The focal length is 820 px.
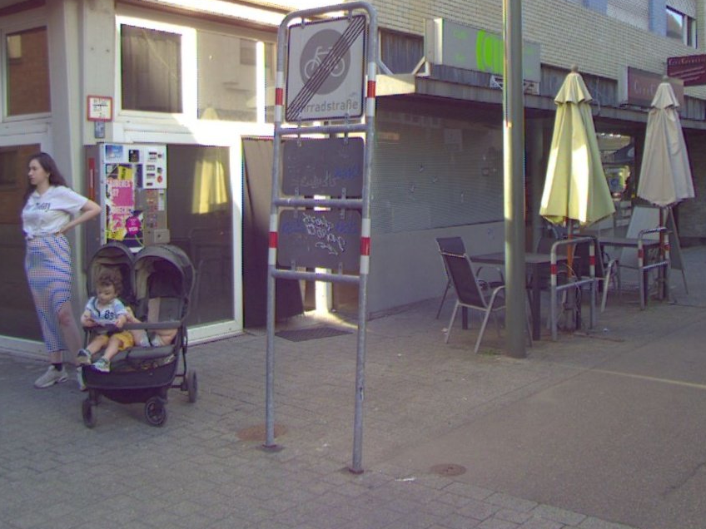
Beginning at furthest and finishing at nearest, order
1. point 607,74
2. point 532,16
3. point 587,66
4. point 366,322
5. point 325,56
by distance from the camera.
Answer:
point 607,74 > point 587,66 > point 532,16 > point 366,322 > point 325,56

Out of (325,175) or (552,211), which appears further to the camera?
(552,211)

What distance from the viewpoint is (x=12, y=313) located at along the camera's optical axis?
9.43 m

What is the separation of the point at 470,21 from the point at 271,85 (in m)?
5.04

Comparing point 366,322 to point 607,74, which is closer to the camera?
point 366,322

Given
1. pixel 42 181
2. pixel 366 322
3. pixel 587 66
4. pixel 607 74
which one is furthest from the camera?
pixel 607 74

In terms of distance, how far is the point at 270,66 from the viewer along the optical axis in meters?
4.97

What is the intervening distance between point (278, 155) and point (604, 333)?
464 cm

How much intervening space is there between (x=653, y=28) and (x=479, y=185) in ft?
25.2

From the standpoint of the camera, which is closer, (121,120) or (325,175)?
(325,175)

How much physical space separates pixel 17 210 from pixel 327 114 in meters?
2.84

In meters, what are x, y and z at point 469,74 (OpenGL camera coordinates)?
(1.61, 2.55, -11.33)

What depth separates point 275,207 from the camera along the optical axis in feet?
16.4

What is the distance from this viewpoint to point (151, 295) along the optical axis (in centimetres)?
573

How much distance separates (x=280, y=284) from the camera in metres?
4.90

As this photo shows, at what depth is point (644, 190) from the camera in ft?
35.2

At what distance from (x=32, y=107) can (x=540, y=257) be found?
5.03m

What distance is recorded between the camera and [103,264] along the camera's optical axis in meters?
5.86

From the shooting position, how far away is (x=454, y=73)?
11.0 metres

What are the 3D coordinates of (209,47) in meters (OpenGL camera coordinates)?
(-4.32, 6.21, -23.88)

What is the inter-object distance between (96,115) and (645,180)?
7143mm

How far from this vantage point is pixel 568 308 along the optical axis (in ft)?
30.3

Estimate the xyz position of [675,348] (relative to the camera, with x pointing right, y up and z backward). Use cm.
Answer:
(289, -71, -765)
